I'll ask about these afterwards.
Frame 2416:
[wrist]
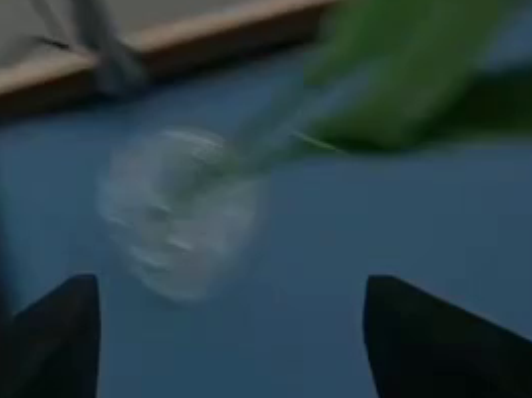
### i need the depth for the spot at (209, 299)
Approx. 0.340 m

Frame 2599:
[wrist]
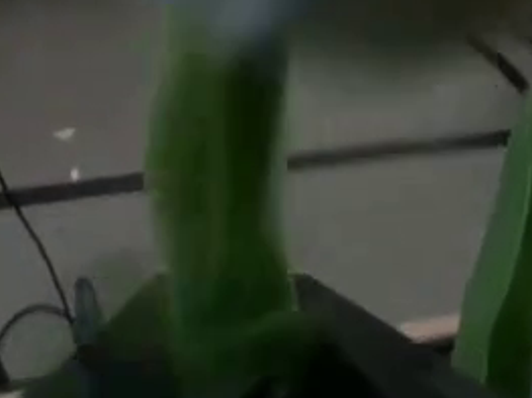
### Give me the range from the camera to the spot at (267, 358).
Approx. 0.091 m

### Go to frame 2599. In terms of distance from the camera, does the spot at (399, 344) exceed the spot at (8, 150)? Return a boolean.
False

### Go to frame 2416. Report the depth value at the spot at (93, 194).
Approx. 0.354 m

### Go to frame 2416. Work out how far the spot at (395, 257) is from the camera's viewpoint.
Approx. 0.362 m

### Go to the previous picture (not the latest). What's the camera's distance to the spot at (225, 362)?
Approx. 0.329 m

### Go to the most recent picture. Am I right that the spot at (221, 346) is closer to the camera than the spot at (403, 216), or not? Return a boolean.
True

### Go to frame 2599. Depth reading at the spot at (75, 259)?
Approx. 1.500 m

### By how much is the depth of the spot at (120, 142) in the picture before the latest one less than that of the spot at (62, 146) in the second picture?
1.409 m

